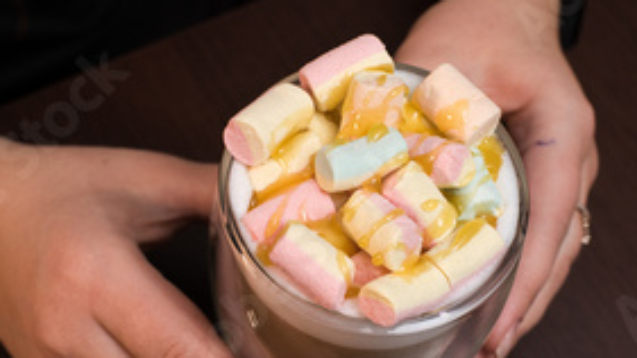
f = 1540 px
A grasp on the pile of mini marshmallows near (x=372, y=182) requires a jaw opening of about 8 cm.
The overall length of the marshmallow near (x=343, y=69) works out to 3 cm.
